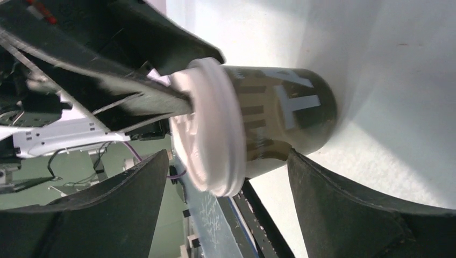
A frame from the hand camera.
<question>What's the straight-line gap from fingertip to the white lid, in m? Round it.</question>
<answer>Looks like 0.04 m.</answer>
